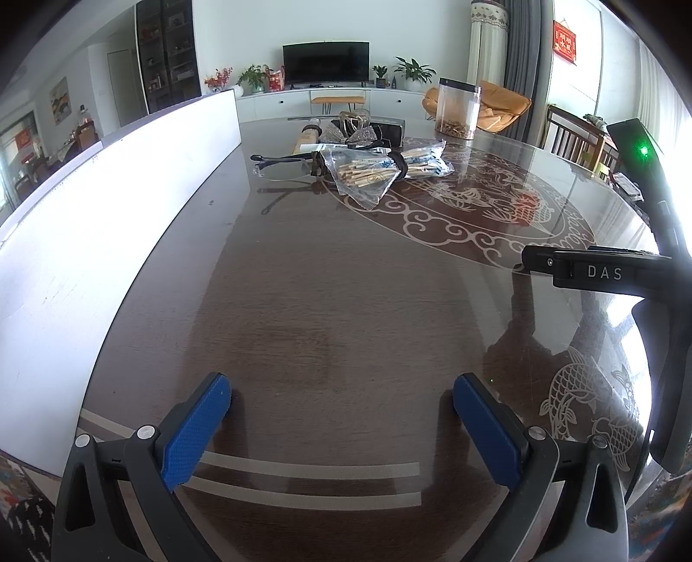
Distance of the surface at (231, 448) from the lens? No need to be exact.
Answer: Approximately 10 cm.
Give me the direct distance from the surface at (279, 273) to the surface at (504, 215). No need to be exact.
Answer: Approximately 22 cm.
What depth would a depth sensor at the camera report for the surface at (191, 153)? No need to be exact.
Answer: Approximately 23 cm.
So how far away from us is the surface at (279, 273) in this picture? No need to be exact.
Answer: Approximately 16 cm.
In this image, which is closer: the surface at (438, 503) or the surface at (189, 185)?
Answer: The surface at (438, 503).
